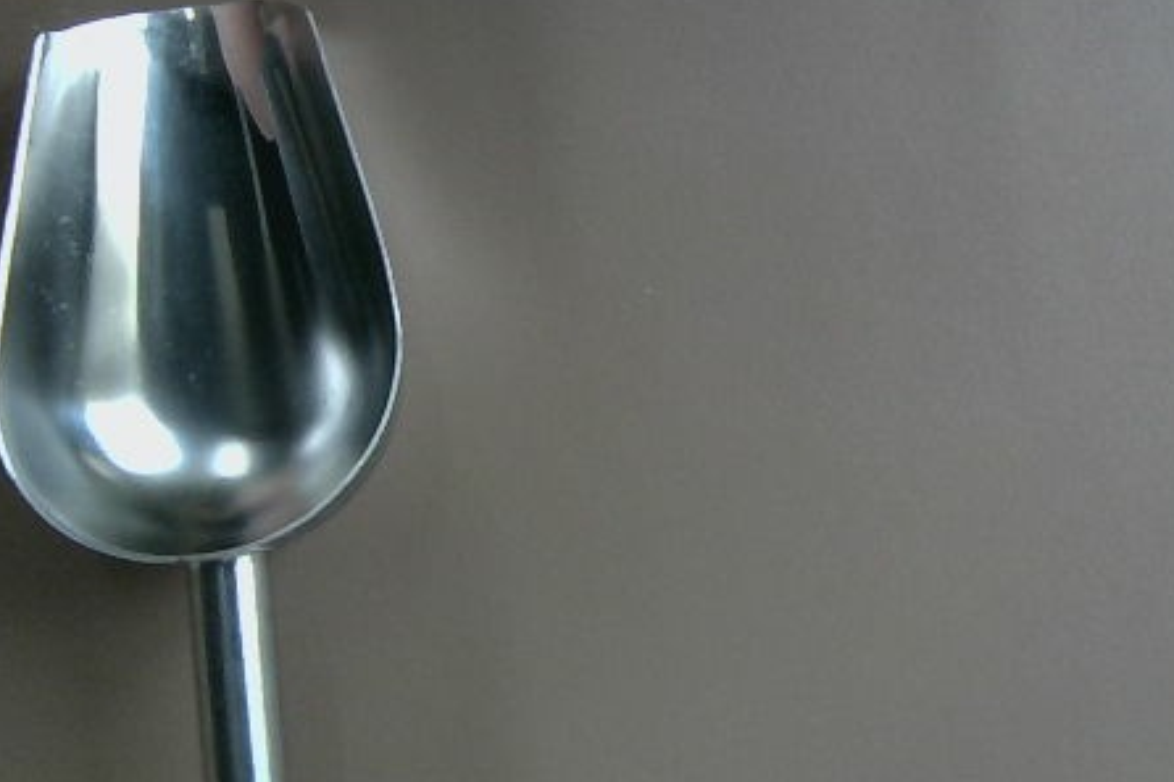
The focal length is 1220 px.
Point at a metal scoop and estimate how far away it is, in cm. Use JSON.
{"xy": [190, 306], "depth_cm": 30.9}
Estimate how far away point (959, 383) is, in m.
0.339
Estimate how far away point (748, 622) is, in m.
0.337
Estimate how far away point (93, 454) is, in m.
0.294
